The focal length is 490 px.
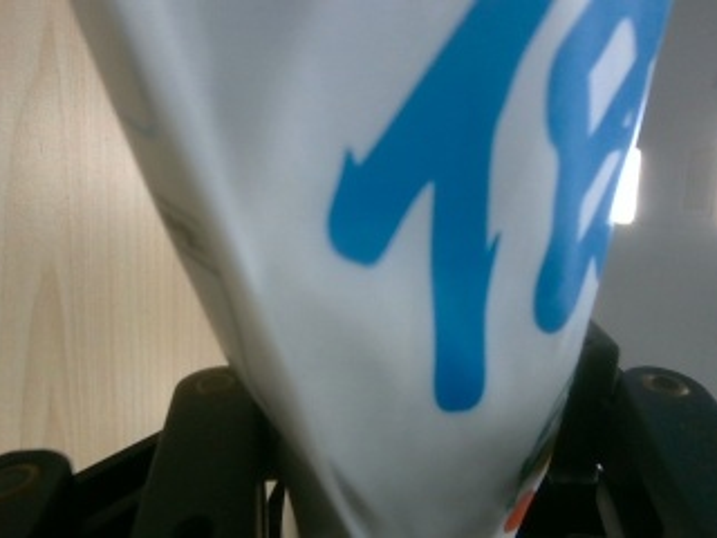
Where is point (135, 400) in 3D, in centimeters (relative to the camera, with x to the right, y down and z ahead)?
(-11.6, 6.8, 25.3)

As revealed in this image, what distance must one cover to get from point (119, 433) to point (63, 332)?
7.3 centimetres

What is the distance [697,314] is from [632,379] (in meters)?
1.838

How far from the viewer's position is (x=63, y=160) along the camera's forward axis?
185 mm

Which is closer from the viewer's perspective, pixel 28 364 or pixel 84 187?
pixel 28 364

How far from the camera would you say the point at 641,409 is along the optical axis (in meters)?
0.066

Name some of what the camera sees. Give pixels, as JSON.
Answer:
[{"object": "bag", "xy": [395, 225]}]

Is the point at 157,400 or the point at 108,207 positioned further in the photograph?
the point at 157,400

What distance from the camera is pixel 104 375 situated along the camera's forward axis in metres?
0.223

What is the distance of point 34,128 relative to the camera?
17.0 cm

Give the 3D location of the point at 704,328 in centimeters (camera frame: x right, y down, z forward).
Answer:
(113.2, 19.4, 156.7)

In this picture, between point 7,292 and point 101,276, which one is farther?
point 101,276

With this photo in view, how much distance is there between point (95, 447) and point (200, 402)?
0.614ft

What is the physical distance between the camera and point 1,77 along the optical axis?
154mm

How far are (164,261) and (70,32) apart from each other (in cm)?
12.2

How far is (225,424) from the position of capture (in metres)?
0.067

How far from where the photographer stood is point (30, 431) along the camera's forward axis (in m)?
0.180

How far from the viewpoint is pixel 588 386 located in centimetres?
7.4
